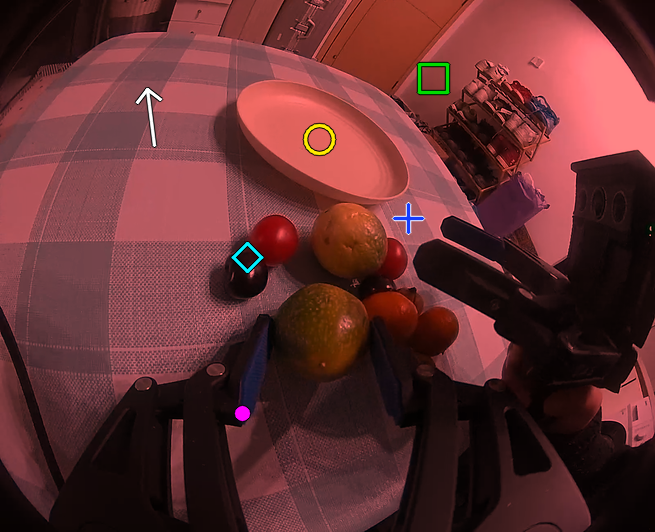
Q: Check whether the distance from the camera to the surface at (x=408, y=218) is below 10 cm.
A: No
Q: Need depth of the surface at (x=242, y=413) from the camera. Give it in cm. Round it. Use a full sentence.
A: The range from the camera to the surface at (x=242, y=413) is 6 cm.
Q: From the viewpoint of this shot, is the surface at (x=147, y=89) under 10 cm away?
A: No
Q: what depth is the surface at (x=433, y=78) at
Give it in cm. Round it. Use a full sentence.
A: The surface at (x=433, y=78) sits 198 cm from the camera.
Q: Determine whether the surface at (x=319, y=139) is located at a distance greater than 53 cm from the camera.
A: No
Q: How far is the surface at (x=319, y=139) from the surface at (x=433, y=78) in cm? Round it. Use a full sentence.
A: The surface at (x=319, y=139) and the surface at (x=433, y=78) sit about 271 cm from each other.
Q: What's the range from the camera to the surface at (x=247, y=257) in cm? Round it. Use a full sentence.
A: The range from the camera to the surface at (x=247, y=257) is 14 cm.
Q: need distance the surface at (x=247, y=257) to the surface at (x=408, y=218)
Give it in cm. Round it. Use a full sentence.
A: The direct distance between the surface at (x=247, y=257) and the surface at (x=408, y=218) works out to 22 cm.
